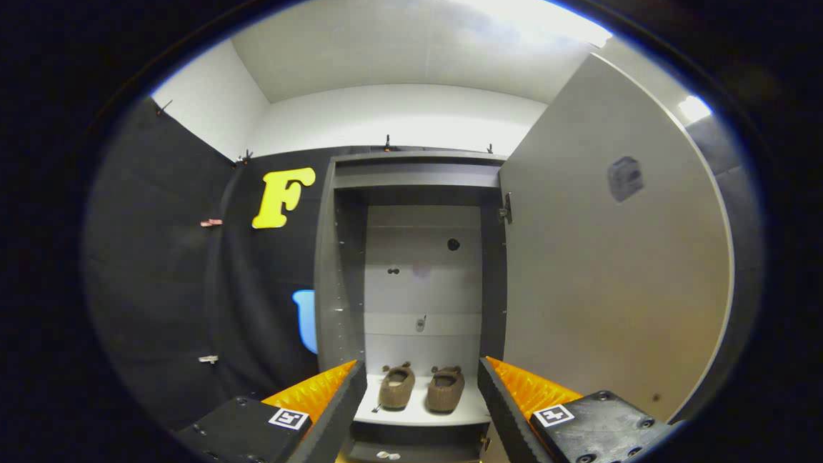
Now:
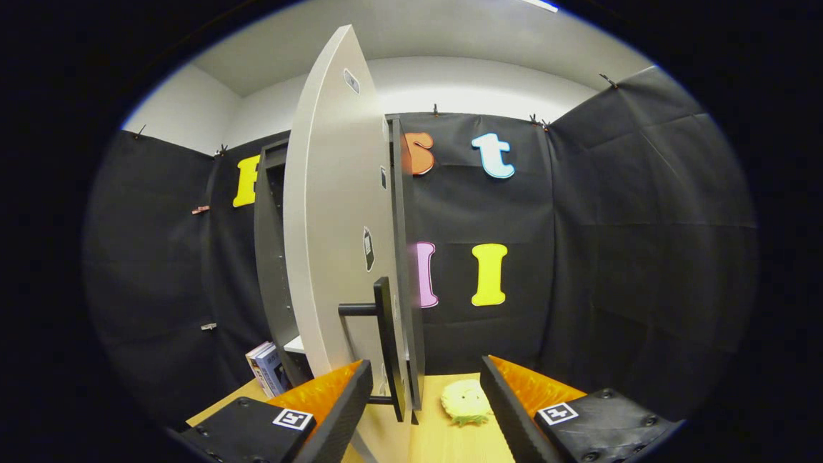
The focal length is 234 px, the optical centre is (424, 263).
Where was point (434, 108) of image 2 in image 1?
[489, 149]
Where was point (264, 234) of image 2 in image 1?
[323, 271]
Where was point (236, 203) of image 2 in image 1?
[256, 223]
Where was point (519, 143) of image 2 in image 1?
hidden
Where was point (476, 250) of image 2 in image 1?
hidden
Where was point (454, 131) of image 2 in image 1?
hidden
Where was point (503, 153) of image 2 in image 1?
hidden
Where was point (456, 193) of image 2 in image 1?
hidden
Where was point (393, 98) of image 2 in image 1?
[447, 131]
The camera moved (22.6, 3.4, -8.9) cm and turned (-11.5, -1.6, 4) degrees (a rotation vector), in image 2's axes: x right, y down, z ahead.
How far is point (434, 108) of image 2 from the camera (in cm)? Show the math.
Match in image 1: (489, 149)
Lens distortion: too large to triangulate
Estimated depth ≈ 84.9 cm
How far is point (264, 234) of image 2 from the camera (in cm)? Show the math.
Match in image 1: (323, 271)
Lens distortion: too large to triangulate
Estimated depth ≈ 47.7 cm
